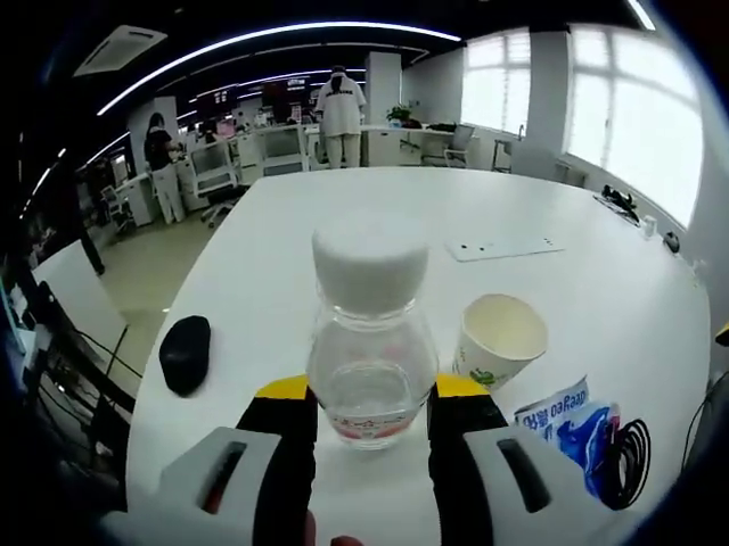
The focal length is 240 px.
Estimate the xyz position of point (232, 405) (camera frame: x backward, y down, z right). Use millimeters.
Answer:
(-171, 125, -129)

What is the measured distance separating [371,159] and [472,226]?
8.835ft

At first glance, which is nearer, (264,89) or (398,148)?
(264,89)

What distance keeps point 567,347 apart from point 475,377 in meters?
0.180

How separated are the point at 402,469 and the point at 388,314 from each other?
0.514 ft

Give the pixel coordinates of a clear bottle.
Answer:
[371, 341]

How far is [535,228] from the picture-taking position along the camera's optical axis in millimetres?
471

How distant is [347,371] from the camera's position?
7.6 cm

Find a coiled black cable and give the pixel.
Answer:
(623, 460)

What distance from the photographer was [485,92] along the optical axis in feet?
8.233

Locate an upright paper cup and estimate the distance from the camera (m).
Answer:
(502, 339), 0.153 m

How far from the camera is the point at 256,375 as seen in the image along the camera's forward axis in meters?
0.200

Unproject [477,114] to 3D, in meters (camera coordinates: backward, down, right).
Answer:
(-2.855, -2.431, 1.636)

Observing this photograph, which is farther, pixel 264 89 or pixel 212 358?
pixel 264 89

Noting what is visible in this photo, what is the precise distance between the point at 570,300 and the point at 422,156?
3.051 m

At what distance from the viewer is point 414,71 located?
3.970 metres

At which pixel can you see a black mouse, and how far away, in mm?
[185,354], 181 mm

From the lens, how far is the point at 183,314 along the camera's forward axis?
0.834 ft

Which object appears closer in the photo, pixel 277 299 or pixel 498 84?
pixel 277 299

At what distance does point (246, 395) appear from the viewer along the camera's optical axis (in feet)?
0.597

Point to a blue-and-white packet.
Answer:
(570, 419)

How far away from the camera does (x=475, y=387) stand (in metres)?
0.086
